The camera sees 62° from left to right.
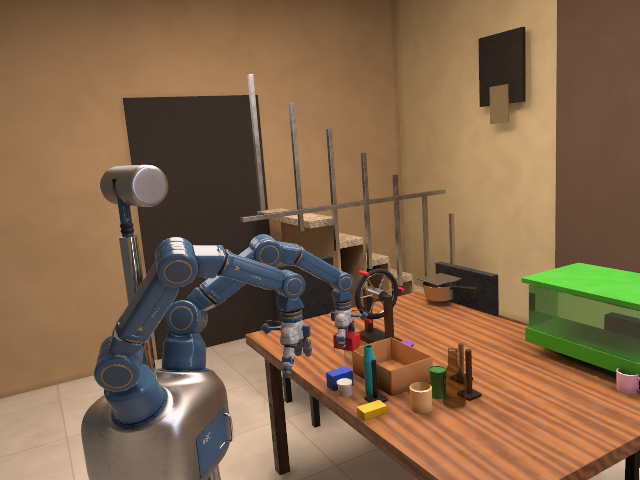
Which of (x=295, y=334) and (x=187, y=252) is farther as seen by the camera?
(x=295, y=334)

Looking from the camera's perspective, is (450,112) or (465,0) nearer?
(465,0)

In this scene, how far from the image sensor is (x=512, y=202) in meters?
4.224

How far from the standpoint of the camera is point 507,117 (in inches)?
157.99

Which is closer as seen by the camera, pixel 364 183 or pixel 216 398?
pixel 216 398

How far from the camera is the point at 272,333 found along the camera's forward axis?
8.681 feet

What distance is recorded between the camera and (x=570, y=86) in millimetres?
3603

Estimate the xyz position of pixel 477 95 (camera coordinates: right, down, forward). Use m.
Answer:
(1.292, -1.185, 4.374)

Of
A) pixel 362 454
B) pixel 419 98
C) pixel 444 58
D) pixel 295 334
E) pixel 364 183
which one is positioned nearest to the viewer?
pixel 295 334

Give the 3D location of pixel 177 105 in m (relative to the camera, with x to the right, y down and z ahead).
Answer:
(-1.129, -1.065, 4.224)

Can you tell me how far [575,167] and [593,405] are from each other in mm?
2336

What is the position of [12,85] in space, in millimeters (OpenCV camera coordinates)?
(-2122, -1066, 3681)

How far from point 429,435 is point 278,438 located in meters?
1.256

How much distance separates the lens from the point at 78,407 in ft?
11.988

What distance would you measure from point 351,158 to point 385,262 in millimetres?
1407

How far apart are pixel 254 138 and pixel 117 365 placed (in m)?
2.250

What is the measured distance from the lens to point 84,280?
159.86 inches

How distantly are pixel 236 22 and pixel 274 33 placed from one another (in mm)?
345

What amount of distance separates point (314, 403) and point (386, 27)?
363.9cm

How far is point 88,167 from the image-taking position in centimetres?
397.8

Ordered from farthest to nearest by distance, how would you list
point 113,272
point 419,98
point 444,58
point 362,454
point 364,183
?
1. point 419,98
2. point 444,58
3. point 113,272
4. point 364,183
5. point 362,454

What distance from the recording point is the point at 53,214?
390.2 centimetres

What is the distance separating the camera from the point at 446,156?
4.797m
